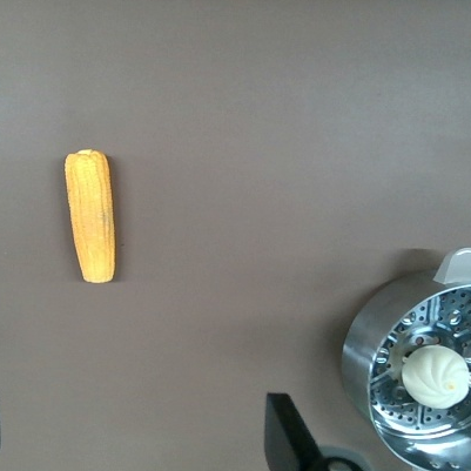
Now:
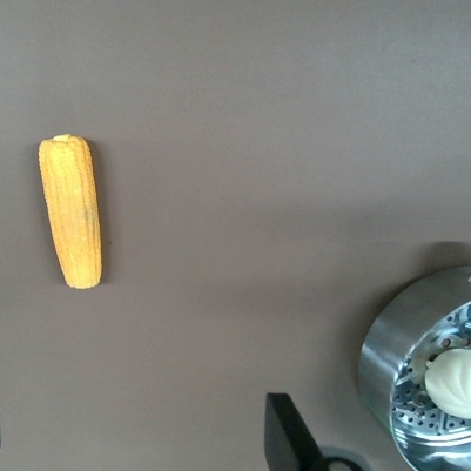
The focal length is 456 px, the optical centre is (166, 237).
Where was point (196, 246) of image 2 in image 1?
[197, 249]
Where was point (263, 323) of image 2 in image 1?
[256, 320]
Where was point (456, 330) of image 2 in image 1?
[428, 329]
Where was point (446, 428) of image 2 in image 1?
[424, 422]
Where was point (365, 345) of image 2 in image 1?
[346, 343]
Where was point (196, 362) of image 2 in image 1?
[196, 355]
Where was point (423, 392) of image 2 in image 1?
[401, 387]
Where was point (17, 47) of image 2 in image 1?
[49, 78]
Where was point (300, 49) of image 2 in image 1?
[284, 84]
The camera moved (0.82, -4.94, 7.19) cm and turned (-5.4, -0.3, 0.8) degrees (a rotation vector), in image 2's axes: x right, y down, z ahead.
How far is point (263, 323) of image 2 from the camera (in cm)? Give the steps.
Match in image 1: (256, 320)
Lens distortion: small
Without the rotation = (256, 320) rotated by (5.4, 0.3, -0.8) degrees = (258, 275)
Parallax in y = 275 − 323 = -48 px
Pixels from centre = 275 − 237 = 38 px
Depth = (focal length × move down − pixels from centre × move ahead) / parallax = (456 × (-4.94) − 38 × 7.19) / (-48) = (-2252.64 − 273.22) / (-48) = -2525.86 / (-48) = 52.6 cm
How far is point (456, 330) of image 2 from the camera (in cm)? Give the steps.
Match in image 1: (428, 329)
Lens distortion: small
Without the rotation = (428, 329) rotated by (5.4, 0.3, -0.8) degrees = (428, 282)
Parallax in y = 282 − 330 = -48 px
Pixels from centre = 282 − 237 = 45 px
Depth = (focal length × move down − pixels from centre × move ahead) / parallax = (456 × (-4.94) − 45 × 7.19) / (-48) = (-2252.64 − 323.55) / (-48) = -2576.19 / (-48) = 53.7 cm
